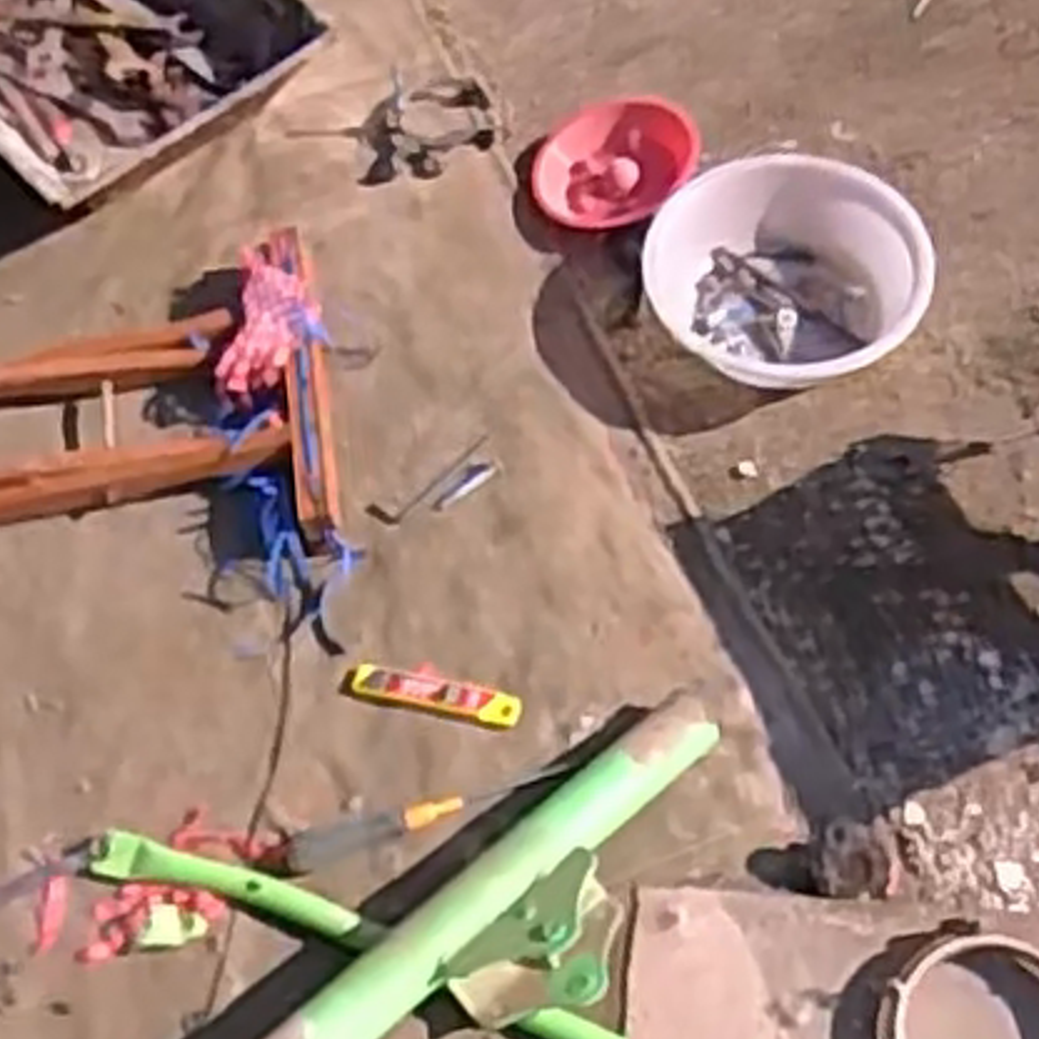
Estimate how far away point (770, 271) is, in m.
1.345
